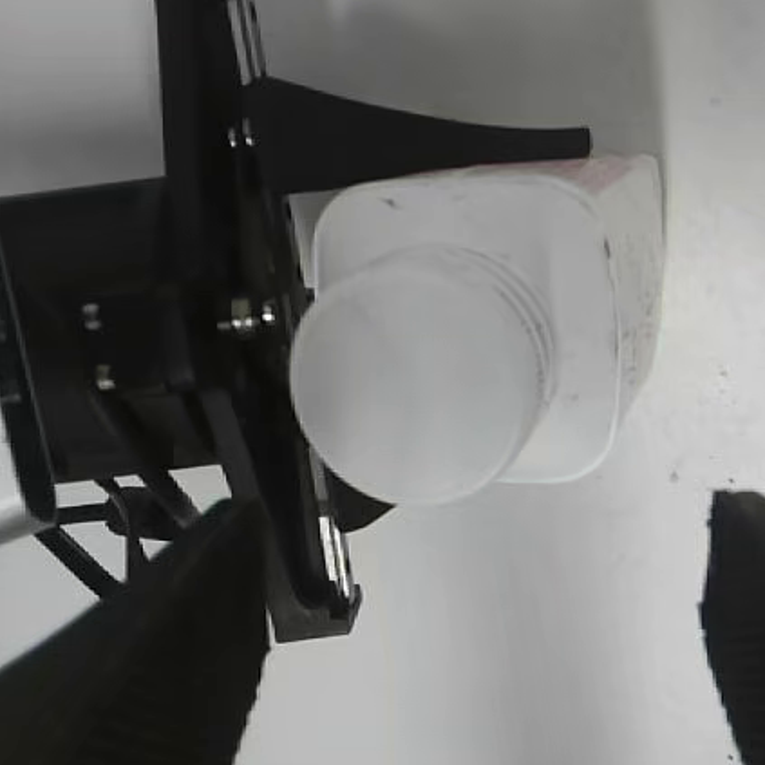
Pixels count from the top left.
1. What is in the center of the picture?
It is a white plastic bottle with a round white cap.
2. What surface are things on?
A white, slightly marked surface.
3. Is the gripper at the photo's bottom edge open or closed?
It is open.
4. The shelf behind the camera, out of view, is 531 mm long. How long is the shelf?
531 mm
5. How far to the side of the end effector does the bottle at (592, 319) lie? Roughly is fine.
2 cm to the right
